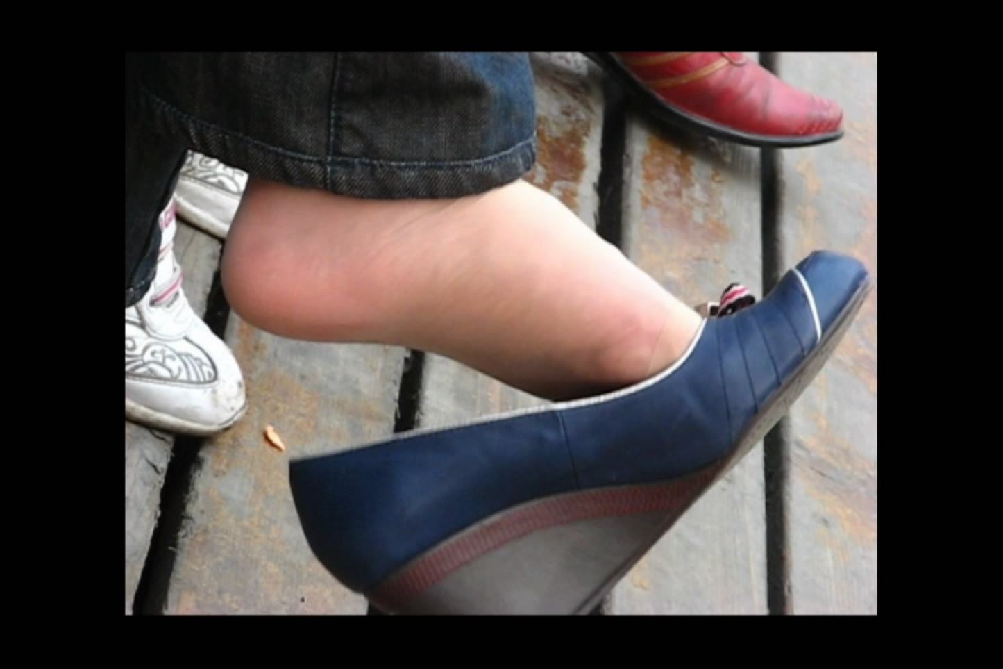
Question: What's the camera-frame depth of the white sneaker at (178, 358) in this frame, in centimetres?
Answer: About 96.0 cm.

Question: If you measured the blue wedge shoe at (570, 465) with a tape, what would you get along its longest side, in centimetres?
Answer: It measures roughly 23.0 cm.

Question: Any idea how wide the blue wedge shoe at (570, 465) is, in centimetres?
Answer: It measures about 7.0 cm.

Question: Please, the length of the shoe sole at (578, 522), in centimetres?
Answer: About 22.3 cm, I think.

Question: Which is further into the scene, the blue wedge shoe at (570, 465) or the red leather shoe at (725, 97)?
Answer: That would be the red leather shoe.

